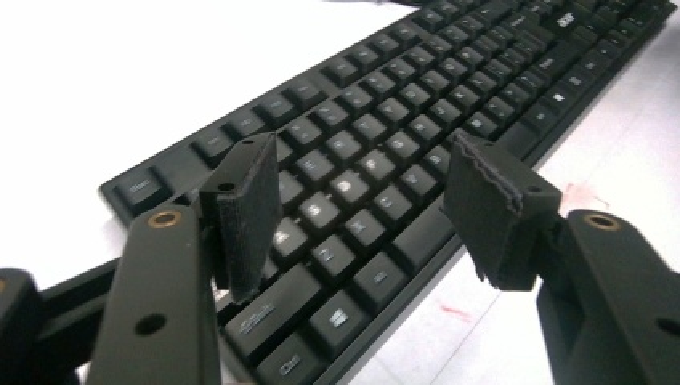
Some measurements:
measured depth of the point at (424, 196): 16 cm.
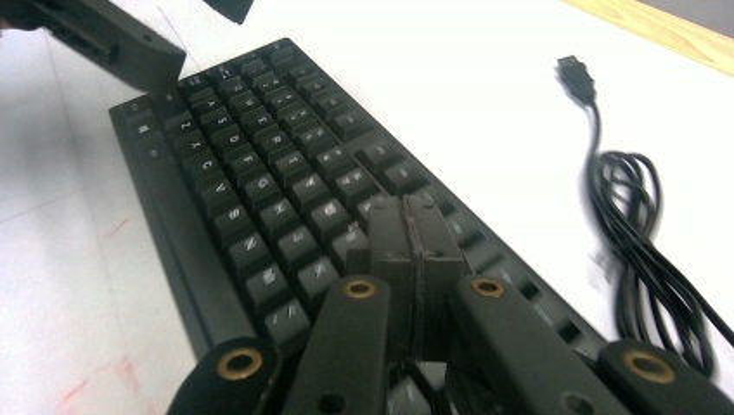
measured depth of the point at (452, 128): 23 cm.
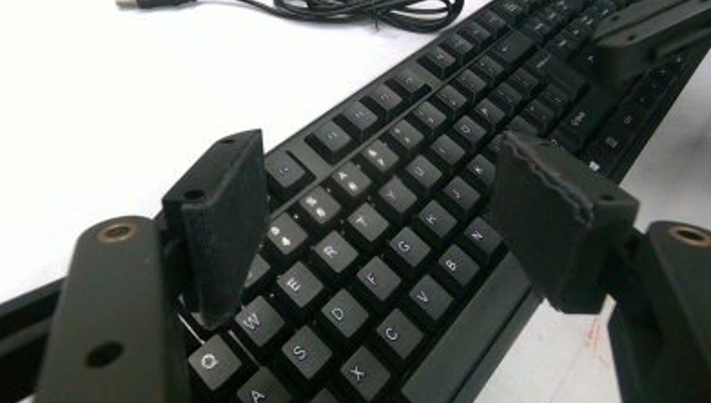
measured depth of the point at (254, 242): 11 cm.
